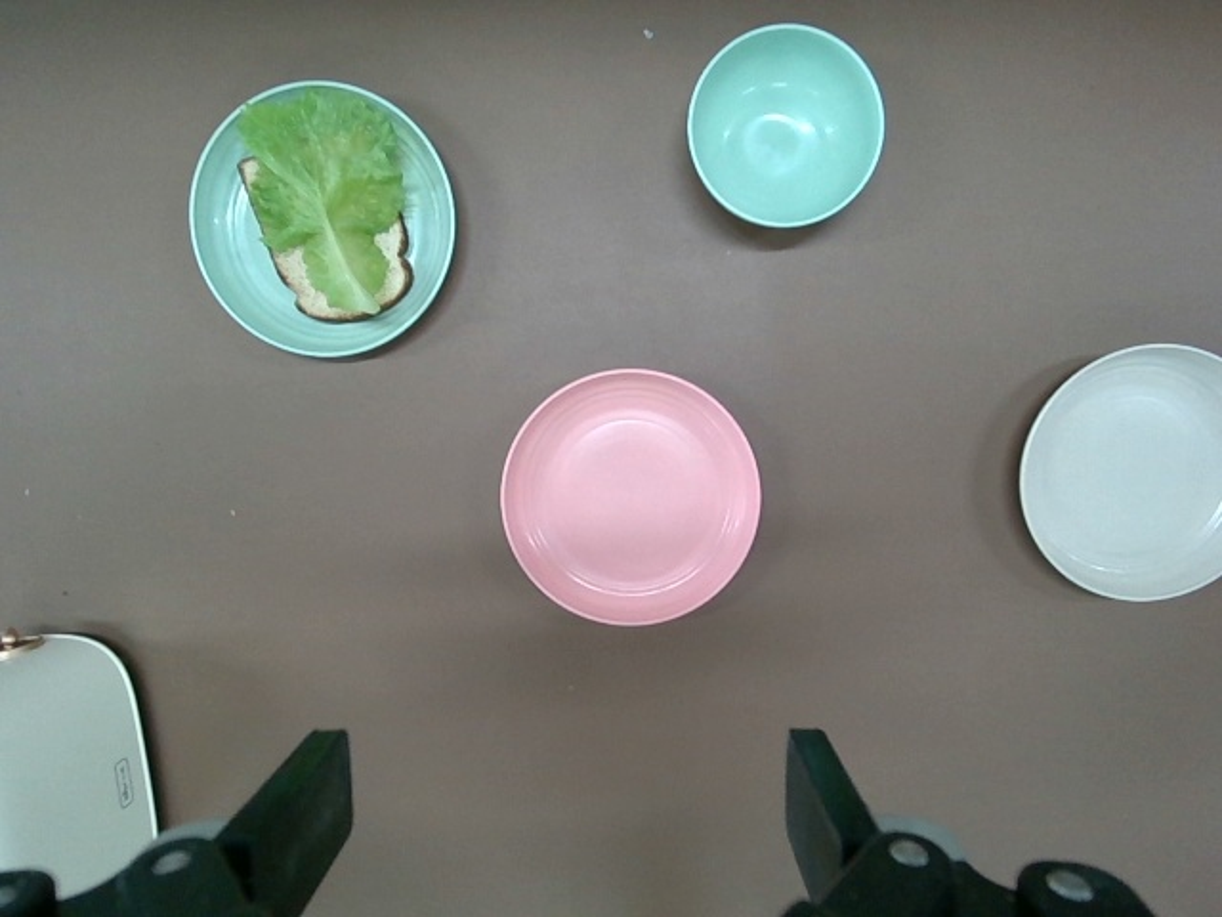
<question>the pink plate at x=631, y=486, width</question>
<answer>~19.7 cm</answer>
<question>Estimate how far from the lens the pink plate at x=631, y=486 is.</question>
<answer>~58.5 cm</answer>
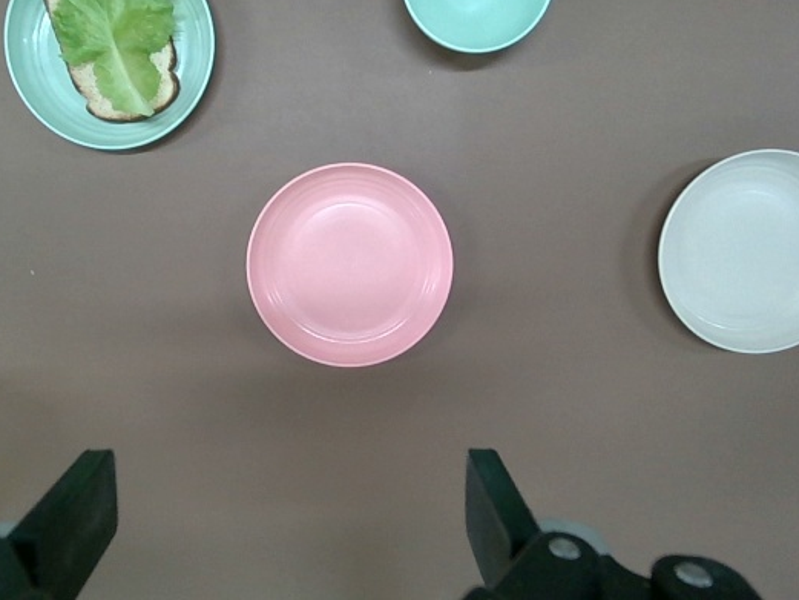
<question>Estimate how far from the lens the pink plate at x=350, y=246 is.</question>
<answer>~59.0 cm</answer>
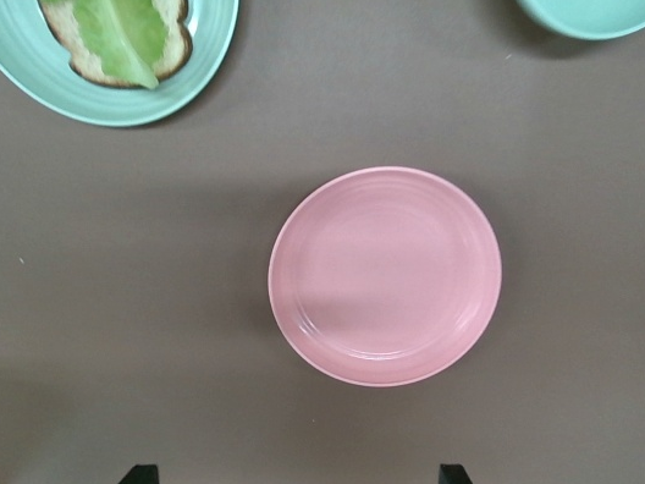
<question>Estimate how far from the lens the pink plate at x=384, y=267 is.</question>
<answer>~42.2 cm</answer>
